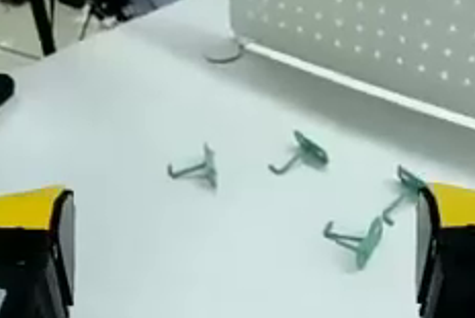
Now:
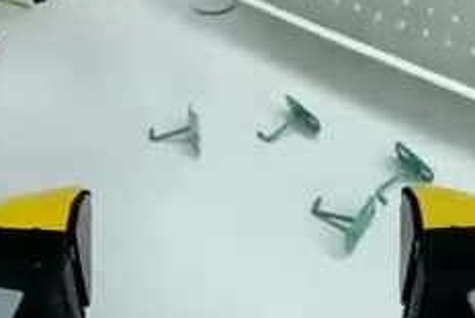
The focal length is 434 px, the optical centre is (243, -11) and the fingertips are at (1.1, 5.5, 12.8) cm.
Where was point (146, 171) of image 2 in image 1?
[165, 205]
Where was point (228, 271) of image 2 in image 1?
[246, 292]
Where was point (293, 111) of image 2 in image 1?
[302, 146]
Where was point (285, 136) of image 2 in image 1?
[295, 168]
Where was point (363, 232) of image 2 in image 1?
[372, 251]
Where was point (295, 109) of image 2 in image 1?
[304, 144]
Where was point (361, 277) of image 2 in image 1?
[371, 292]
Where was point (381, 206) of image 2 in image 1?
[388, 226]
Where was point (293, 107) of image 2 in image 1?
[302, 142]
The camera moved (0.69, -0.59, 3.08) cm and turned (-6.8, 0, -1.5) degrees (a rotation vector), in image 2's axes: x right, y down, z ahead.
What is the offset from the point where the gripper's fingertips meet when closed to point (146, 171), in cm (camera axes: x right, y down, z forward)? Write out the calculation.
Same point in image 1: (165, 205)
Lens distortion: too large to triangulate
Estimated depth ≈ 31.2 cm
Right of the camera ≈ -7.6 cm
Down from the camera ≈ 14.2 cm
From the fingertips = (right, down, depth) - fingertips = (-7.6, 14.2, 31.2) - (1.1, 5.5, 12.8) = (-8.7, 8.7, 18.4) cm
Between the fingers? no
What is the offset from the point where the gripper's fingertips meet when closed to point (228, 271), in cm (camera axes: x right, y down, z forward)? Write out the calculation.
Same point in image 1: (246, 292)
Lens distortion: too large to triangulate
Estimated depth ≈ 23.5 cm
Right of the camera ≈ -1.0 cm
Down from the camera ≈ 18.0 cm
From the fingertips = (right, down, depth) - fingertips = (-1.0, 18.0, 23.5) - (1.1, 5.5, 12.8) = (-2.1, 12.5, 10.7) cm
Between the fingers? no
